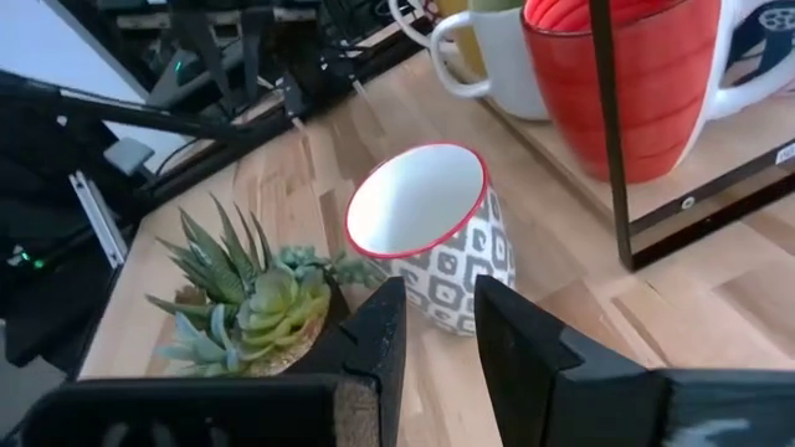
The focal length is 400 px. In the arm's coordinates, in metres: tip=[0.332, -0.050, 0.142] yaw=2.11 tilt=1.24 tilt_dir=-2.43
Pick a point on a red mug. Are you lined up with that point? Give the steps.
Red mug: at (672, 32)
Going straight down, the gripper lands: below the picture
Error right in the picture ≈ 0.102 m
Error up in the picture ≈ 0.100 m
Picture right, in the arm's axes = (cos(yaw), sin(yaw)) = (cos(2.11), sin(2.11)) = (-0.513, 0.858)
Picture up, in the arm's axes = (-sin(yaw), cos(yaw)) = (-0.858, -0.513)
Move = error right × picture right + error up × picture up = 0.102 × (-0.513, 0.858) + 0.100 × (-0.858, -0.513) = (-0.138, 0.036) m
Target = tip + move = (0.332, -0.050) + (-0.138, 0.036) = (0.194, -0.014) m
Distance to move = √((-0.138)² + 0.036²) = 0.143 m
Lined up (within 0.02 m)? 0.143 ≥ 0.02, so no
